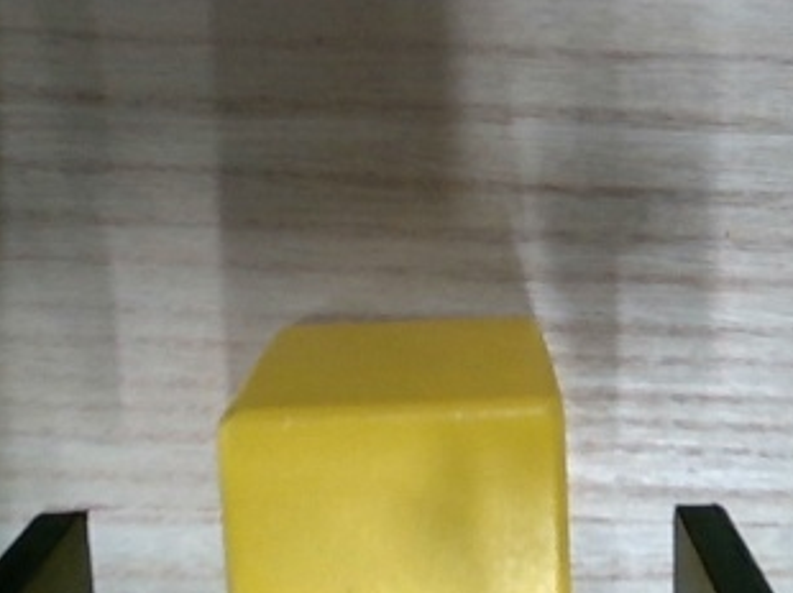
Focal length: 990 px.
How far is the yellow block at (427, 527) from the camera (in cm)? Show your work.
Actual size ≈ 4.8 cm
Opposite edges: (225, 535), (565, 522)
Size in pixels = √((565 - 225)² + (535 - 522)²) = 340 px
Depth = focal length × actual size / size in pixels = 990 × 4.8 / 340 = 14.0 cm
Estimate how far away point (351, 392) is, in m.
0.15
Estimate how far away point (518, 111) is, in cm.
18.1
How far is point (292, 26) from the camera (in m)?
0.18
